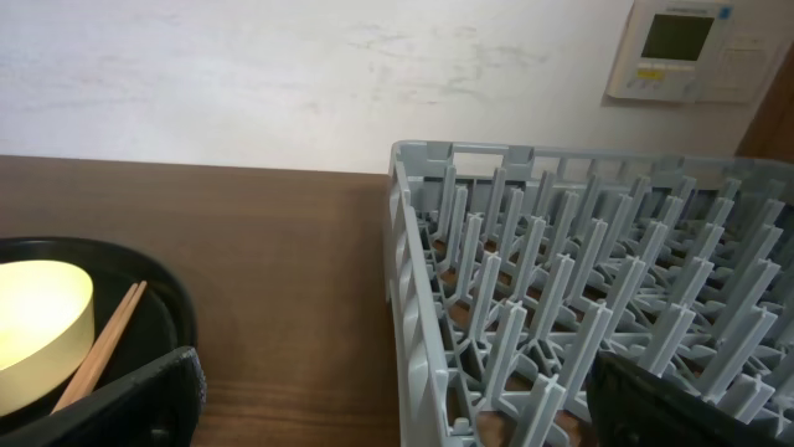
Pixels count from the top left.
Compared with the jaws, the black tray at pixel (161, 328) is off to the left.
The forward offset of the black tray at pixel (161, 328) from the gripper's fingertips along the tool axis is 180 mm.
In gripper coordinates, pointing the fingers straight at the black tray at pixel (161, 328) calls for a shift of 185 mm to the left and 137 mm down.
